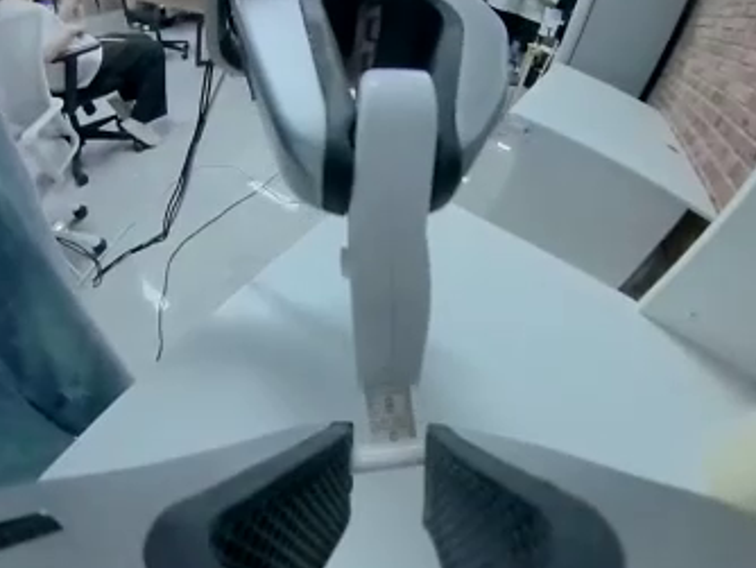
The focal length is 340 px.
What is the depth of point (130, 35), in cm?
129.2
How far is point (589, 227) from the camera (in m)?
0.842
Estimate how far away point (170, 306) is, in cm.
106.2
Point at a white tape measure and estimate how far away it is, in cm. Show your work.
Position in the image: (388, 188)
Endpoints: (342, 269), (428, 272)
Apparent size = √((428 - 342)² + (272 - 269)²) = 86 px
Real size ≈ 2.0 cm
Distance = focal length × real size / apparent size = 340 × 2.0 / 86 = 7.9 cm
